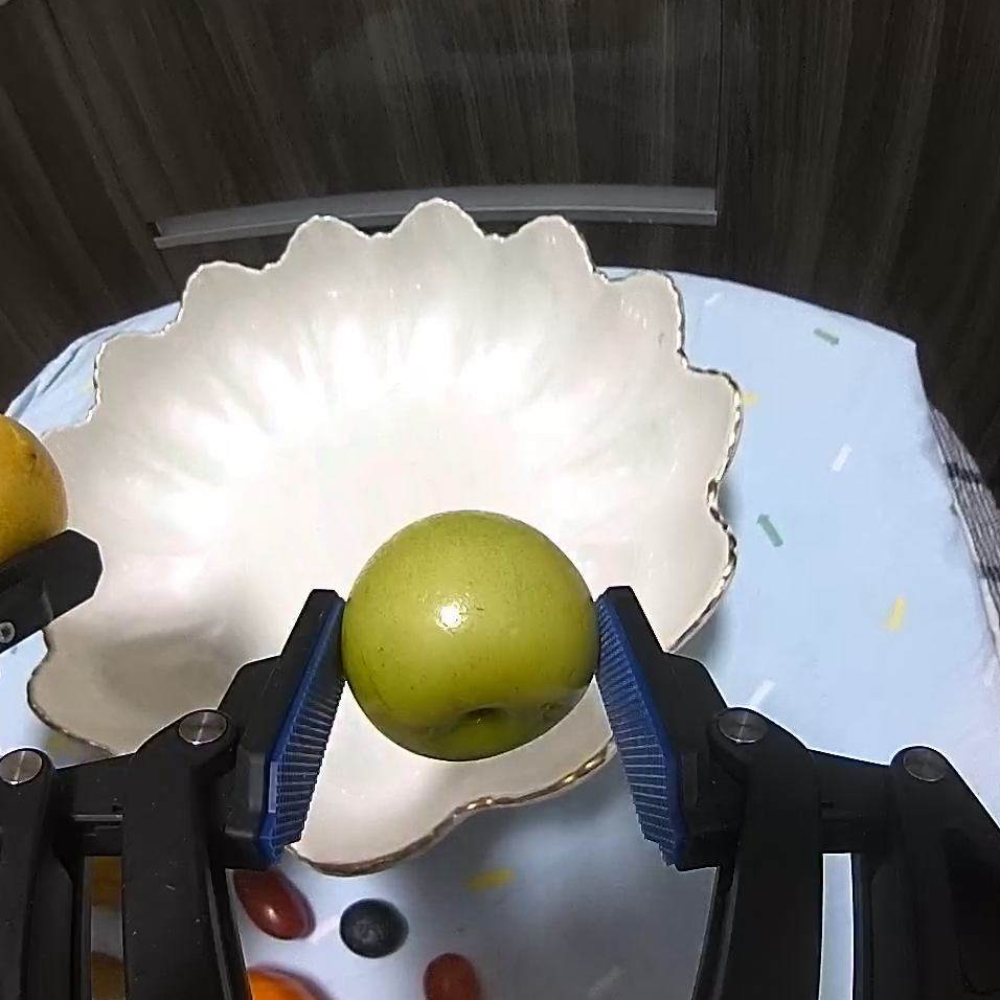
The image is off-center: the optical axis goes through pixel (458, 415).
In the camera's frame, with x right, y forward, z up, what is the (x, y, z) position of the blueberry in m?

(-0.032, 0.163, -0.159)

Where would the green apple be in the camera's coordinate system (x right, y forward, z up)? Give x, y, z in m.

(0.000, 0.099, -0.033)

